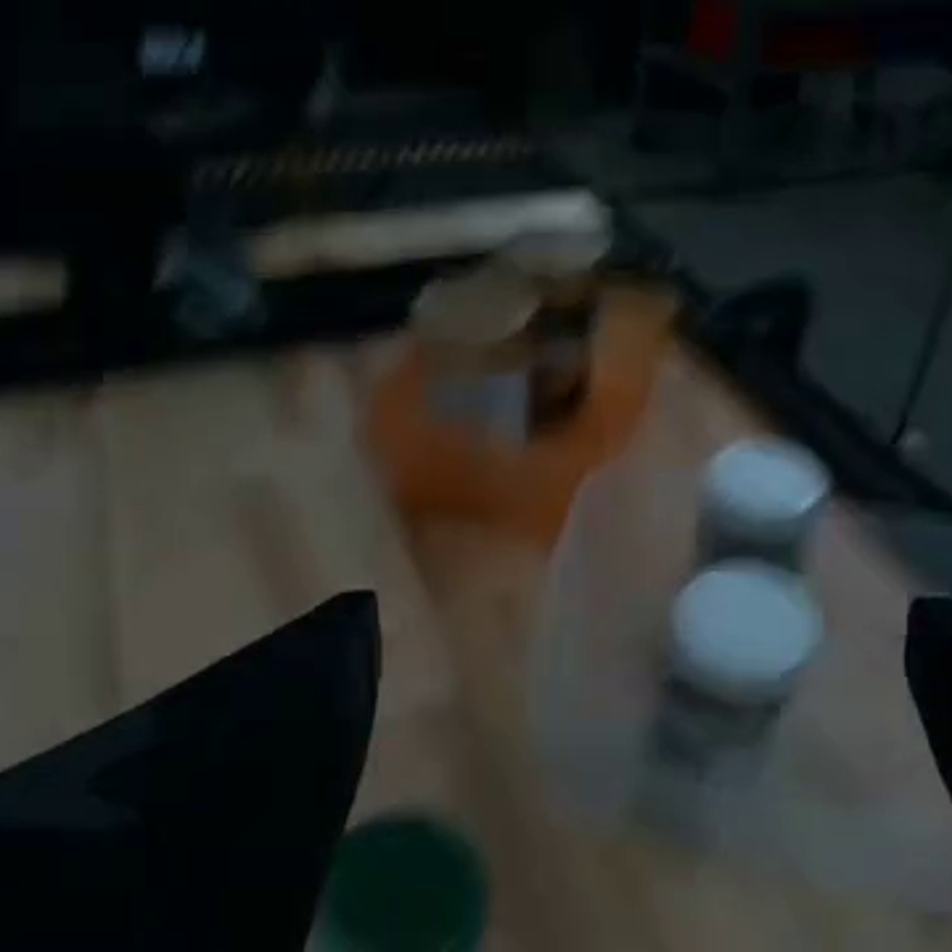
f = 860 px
Q: To tow the white-lidded jar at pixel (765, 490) further from the centre of the photo, which side of it should the rope be tied to, right or left?
A: right
Q: Want the white-lidded jar farther from the image centre? Push it from which side, right or left?
A: left
